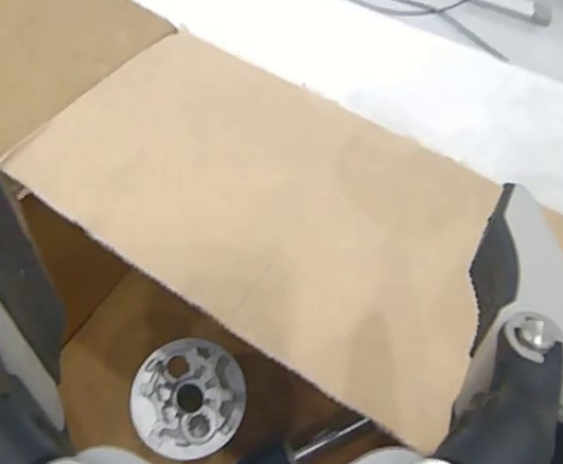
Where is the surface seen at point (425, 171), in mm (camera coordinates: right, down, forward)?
(68, -29, 242)

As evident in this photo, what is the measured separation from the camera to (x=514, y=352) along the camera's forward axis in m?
0.092

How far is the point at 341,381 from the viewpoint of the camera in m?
0.183

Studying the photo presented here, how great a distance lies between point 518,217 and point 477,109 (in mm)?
386

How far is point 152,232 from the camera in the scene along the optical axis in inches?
7.98

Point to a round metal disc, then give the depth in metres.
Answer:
(191, 393), 0.312 metres

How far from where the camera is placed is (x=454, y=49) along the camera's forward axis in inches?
19.85

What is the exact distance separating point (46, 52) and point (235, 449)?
24.7cm

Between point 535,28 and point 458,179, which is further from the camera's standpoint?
point 535,28

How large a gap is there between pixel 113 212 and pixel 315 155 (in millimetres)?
94

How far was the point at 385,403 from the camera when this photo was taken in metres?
0.181

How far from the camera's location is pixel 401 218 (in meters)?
0.225

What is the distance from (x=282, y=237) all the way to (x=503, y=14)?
5.137 feet

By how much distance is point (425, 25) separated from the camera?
142.4 cm

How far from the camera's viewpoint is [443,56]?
19.57 inches

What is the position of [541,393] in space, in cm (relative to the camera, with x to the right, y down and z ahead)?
(4.2, 2.6, 8.7)

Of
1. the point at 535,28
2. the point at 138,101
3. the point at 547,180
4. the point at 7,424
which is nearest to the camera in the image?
the point at 7,424

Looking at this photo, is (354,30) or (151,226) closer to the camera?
(151,226)
